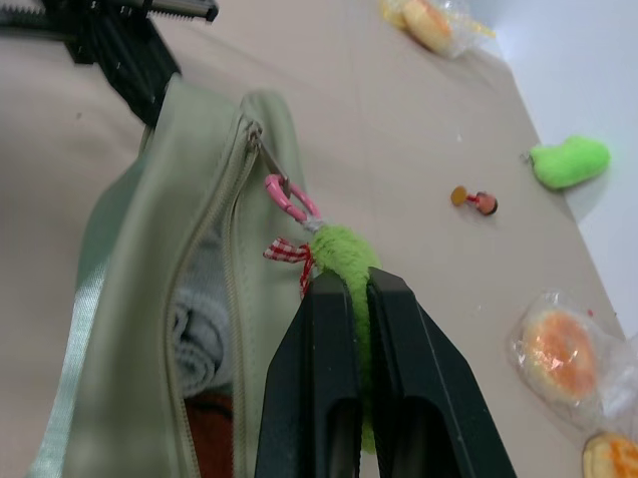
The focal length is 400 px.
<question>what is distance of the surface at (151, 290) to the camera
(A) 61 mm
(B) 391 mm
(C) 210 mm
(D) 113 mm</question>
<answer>(D) 113 mm</answer>
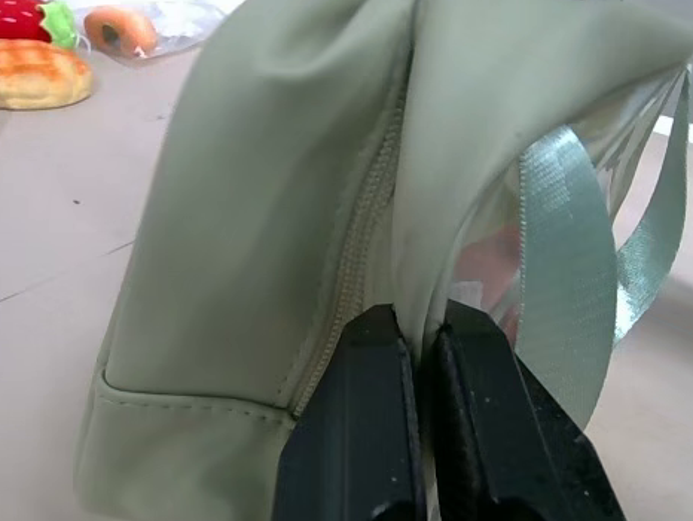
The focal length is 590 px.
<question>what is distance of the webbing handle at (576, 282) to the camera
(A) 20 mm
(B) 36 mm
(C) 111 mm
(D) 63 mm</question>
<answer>(C) 111 mm</answer>
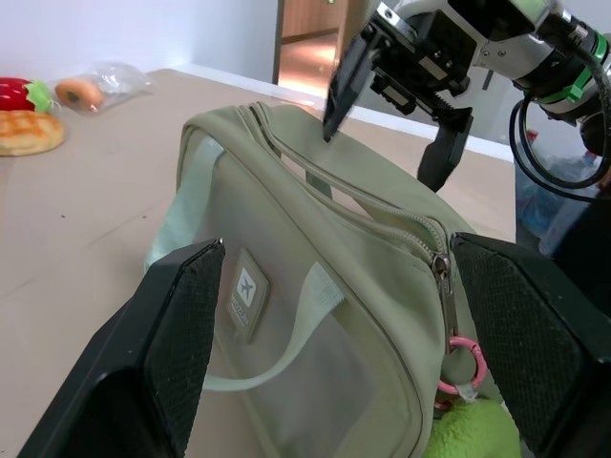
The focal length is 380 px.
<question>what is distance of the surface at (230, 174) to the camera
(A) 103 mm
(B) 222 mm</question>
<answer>(B) 222 mm</answer>
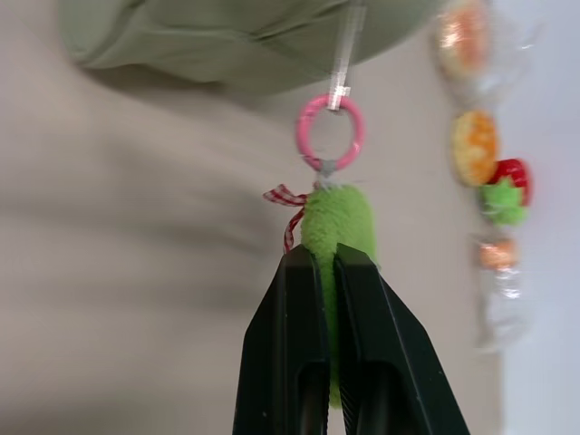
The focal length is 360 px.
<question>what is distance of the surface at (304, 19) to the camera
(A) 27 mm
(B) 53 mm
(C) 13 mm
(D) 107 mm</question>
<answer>(D) 107 mm</answer>
